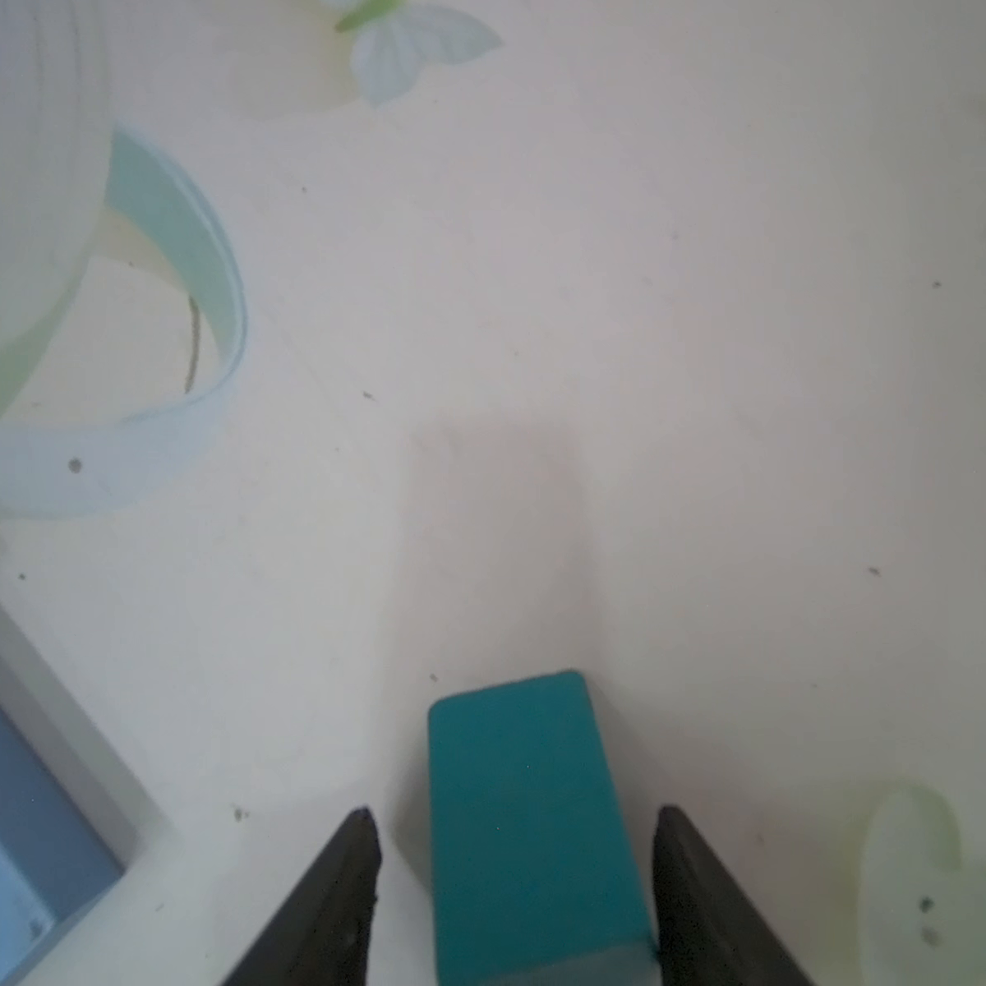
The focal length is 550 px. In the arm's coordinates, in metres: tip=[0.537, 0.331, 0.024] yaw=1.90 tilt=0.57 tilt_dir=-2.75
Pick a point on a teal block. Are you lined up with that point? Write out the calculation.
Teal block: pixel (541, 909)
Where the gripper would land: (516, 830)
Gap right in the image ≈ 0.004 m
Gap up in the image ≈ -0.001 m
Image right, in the arm's axes = (cos(yaw), sin(yaw)) = (cos(1.90), sin(1.90)) = (-0.323, 0.946)
Image up, in the arm's axes = (-sin(yaw), cos(yaw)) = (-0.946, -0.323)
Move = gap right × image right + gap up × image up = 0.004 × (-0.323, 0.946) + (-0.001) × (-0.946, -0.323) = (0.000, 0.004) m
New position = tip + move = (0.537, 0.331) + (0.000, 0.004) = (0.537, 0.335) m
Length of the move = √(0.000² + 0.004²) = 0.004 m
Lined up (within 0.02 m)? 0.004 < 0.02, so yes
